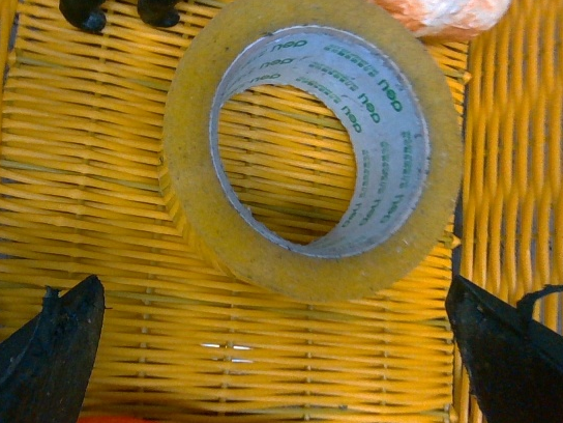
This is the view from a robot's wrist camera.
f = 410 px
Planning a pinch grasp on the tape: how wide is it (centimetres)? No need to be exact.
11 cm

